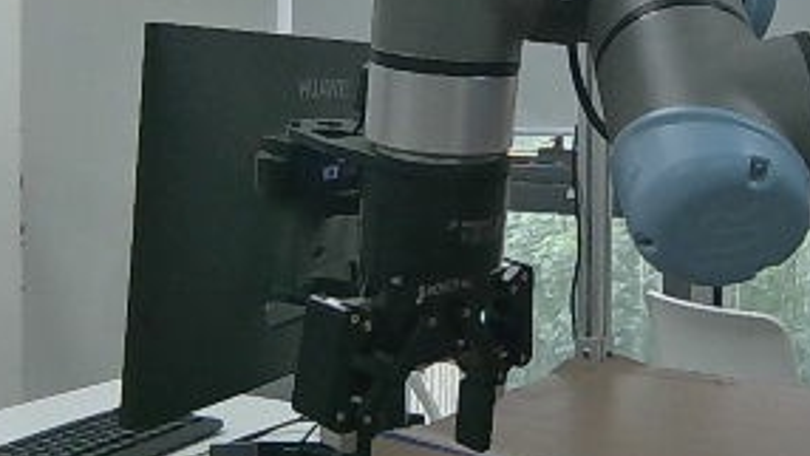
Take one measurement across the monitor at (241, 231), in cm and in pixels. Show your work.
Actual size: about 32.0 cm
Edges: (228, 398), (257, 31)
Size in the image = sqrt((257 - 228)^2 + (398 - 31)^2) = 368 px
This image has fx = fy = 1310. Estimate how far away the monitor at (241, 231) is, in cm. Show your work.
Depth = focal length * actual size / size in the image = 1310 * 32.0 / 368 = 113.9 cm
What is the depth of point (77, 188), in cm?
246.8
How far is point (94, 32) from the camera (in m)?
2.501
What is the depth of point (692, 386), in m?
1.306
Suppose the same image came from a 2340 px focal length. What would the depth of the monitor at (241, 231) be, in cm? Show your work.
Depth = focal length * actual size / size in the image = 2340 * 32.0 / 368 = 203.5 cm
